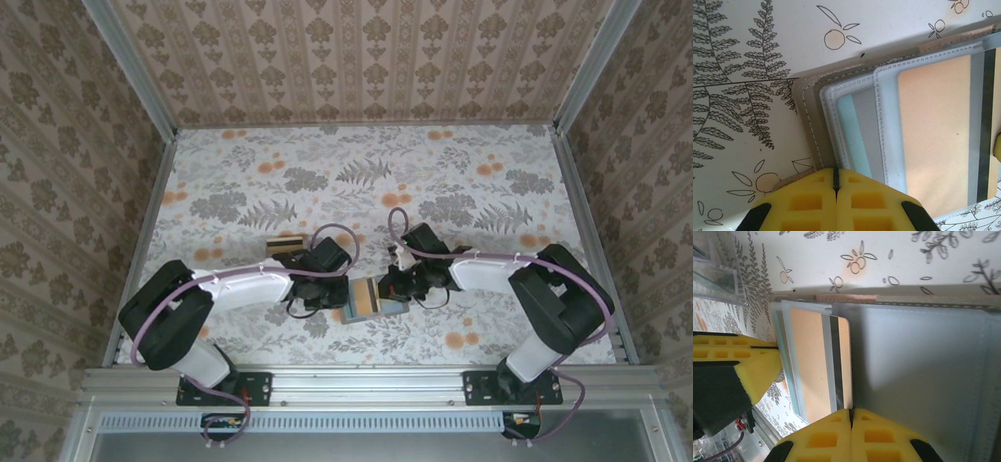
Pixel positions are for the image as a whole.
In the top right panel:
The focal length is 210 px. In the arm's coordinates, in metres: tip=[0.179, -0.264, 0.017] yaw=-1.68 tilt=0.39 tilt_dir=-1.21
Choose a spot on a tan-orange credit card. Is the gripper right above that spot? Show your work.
Tan-orange credit card: at (937, 125)
Where the gripper would land: (831, 172)
Offset right in the image ≈ 0.049 m
Offset up in the image ≈ 0.020 m
Image right, in the arm's axes = (cos(yaw), sin(yaw)) = (cos(-1.68), sin(-1.68)) = (-0.109, -0.994)
Image up, in the arm's axes = (-sin(yaw), cos(yaw)) = (0.994, -0.109)
Move = offset right × image right + offset up × image up = 0.049 × (-0.109, -0.994) + 0.020 × (0.994, -0.109) = (0.015, -0.051) m
New position = tip + move = (0.179, -0.264) + (0.015, -0.051) = (0.194, -0.315) m
Length of the move = √(0.015² + (-0.051)²) = 0.053 m
Lined up (within 0.02 m)? 0.053 ≥ 0.02, so no
